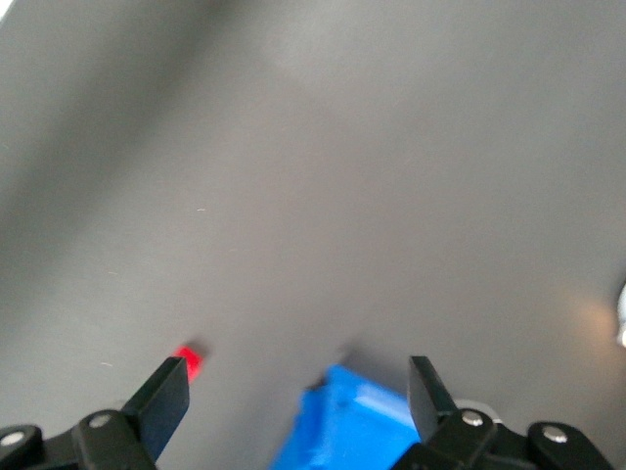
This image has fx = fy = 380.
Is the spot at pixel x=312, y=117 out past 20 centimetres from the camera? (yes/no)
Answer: Yes.
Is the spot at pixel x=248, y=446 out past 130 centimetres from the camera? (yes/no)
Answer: No.
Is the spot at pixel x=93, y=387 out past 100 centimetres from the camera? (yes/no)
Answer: No.
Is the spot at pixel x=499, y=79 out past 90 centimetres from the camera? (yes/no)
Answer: No.
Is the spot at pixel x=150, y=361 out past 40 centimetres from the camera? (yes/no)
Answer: Yes.
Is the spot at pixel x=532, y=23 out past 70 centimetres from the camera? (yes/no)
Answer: No.
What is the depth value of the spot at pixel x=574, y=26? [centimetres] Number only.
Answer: 53.8
